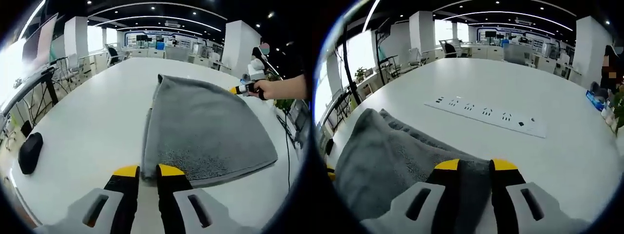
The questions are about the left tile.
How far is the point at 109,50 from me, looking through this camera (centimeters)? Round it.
Maybe 177 centimeters.

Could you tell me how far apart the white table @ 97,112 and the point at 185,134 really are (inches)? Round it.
Approximately 7 inches.

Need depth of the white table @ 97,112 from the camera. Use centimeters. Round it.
It's 21 centimeters away.

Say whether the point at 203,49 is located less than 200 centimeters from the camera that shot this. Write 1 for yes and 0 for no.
0

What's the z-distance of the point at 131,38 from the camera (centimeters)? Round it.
486 centimeters, roughly.

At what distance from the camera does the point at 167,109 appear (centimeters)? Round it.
Approximately 20 centimeters.

